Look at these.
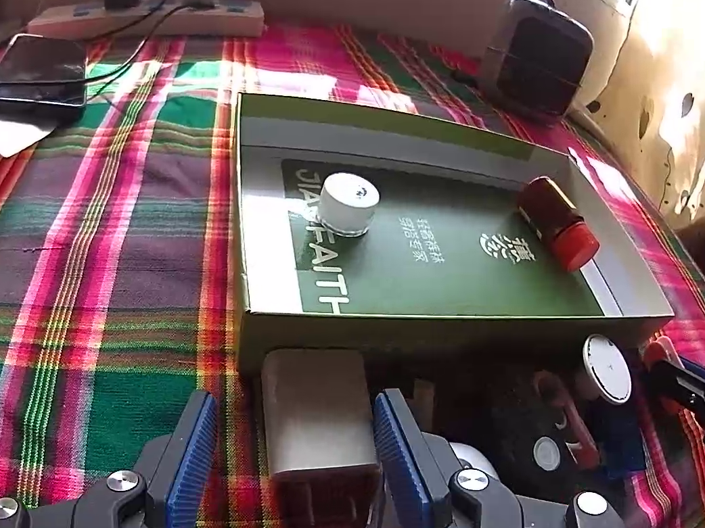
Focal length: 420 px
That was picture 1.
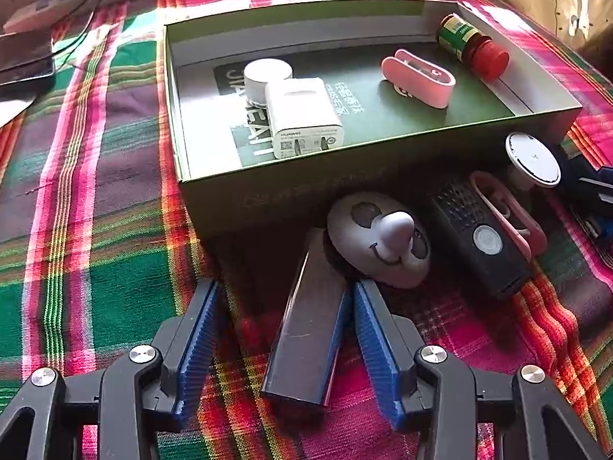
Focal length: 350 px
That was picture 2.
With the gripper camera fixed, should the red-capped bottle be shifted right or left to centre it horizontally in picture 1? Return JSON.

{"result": "left"}

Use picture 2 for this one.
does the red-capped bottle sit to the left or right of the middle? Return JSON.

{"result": "right"}

